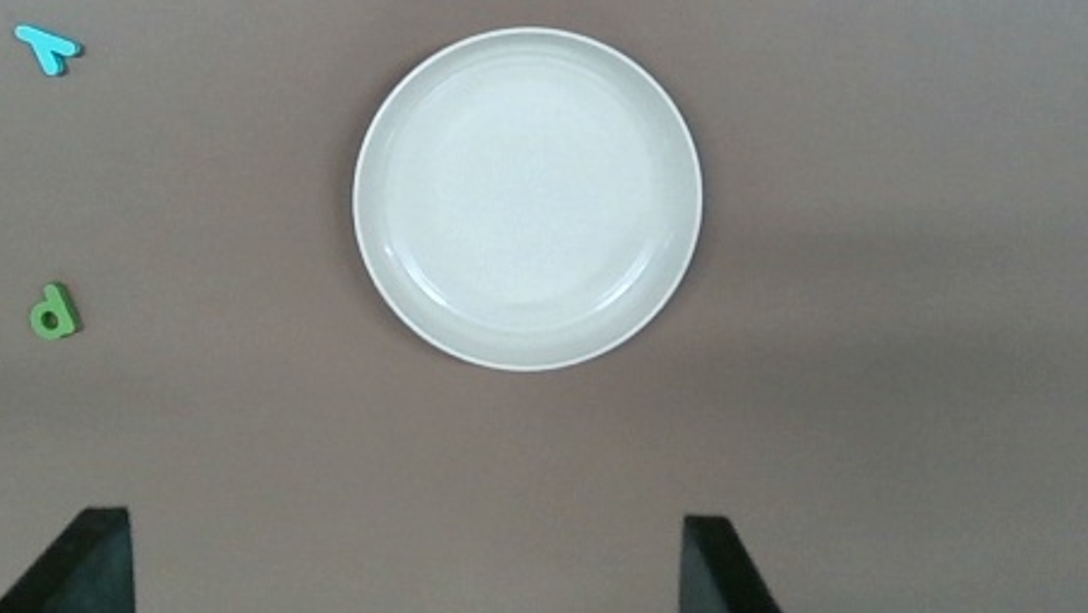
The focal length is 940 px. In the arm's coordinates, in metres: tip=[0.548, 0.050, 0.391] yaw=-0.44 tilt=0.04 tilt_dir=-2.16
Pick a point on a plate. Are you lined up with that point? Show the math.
Plate: pixel (527, 184)
Where the gripper would land: (455, 196)
Error right in the image ≈ 0.042 m
Error up in the image ≈ 0.007 m
Image right, in the arm's axes = (cos(yaw), sin(yaw)) = (cos(-0.44), sin(-0.44)) = (0.905, -0.426)
Image up, in the arm's axes = (-sin(yaw), cos(yaw)) = (0.426, 0.905)
Move = error right * image right + error up * image up = 0.042 * (0.905, -0.426) + 0.007 * (0.426, 0.905) = (0.041, -0.012) m
Goal = tip + move = (0.548, 0.050) + (0.041, -0.012) = (0.589, 0.038) m
Length of the move = sqrt(0.041^2 + (-0.012)^2) = 0.043 m
Lined up (within 0.02 m)? 0.043 >= 0.02, so no
